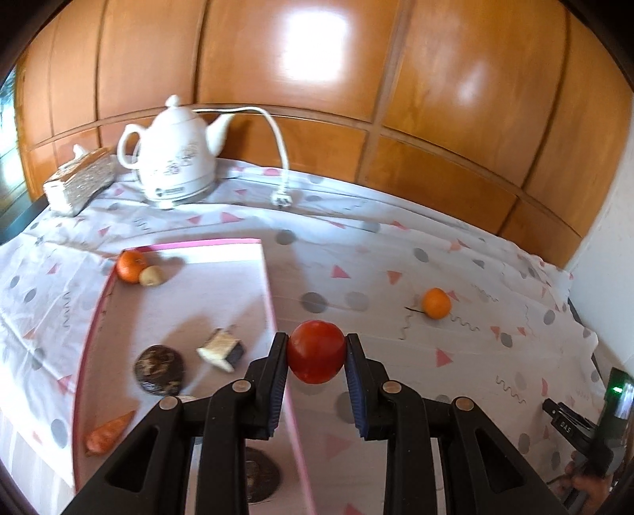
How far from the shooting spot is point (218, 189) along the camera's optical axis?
0.413m

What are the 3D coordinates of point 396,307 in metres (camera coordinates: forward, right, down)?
(0.287, 0.100, 0.040)

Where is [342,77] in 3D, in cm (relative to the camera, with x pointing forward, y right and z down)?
(32.6, 4.8, -35.2)

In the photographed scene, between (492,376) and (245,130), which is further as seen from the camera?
(245,130)

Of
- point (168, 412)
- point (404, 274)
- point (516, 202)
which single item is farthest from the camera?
point (516, 202)

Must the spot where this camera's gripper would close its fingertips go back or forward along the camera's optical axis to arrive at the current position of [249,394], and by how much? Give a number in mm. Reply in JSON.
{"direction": "back", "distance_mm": 62}

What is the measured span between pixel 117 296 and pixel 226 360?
166mm

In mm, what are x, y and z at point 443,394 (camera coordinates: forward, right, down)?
(207, 135, 125)

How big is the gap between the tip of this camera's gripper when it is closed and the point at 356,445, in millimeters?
114

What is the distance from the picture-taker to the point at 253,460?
123 millimetres

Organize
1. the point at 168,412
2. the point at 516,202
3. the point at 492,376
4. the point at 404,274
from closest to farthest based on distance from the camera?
1. the point at 168,412
2. the point at 492,376
3. the point at 404,274
4. the point at 516,202

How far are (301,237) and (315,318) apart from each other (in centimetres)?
13.6

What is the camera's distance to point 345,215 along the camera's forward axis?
0.412 meters

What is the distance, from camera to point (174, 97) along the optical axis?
0.894 ft

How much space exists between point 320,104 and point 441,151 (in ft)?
0.821

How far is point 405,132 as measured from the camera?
37.8 cm

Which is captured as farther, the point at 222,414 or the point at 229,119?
the point at 229,119

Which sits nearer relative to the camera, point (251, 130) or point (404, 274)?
point (404, 274)

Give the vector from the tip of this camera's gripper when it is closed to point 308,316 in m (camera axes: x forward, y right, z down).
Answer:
(0.118, -0.007, 0.008)

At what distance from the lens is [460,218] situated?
0.475 meters

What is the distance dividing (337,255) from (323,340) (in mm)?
238

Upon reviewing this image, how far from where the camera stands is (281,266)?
0.296 m

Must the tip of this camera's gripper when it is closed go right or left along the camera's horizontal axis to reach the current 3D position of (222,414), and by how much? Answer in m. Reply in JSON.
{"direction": "left", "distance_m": 0.026}

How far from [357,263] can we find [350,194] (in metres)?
0.190

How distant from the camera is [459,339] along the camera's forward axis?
0.873 feet

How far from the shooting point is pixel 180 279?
0.820 feet

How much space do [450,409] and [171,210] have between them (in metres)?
0.429
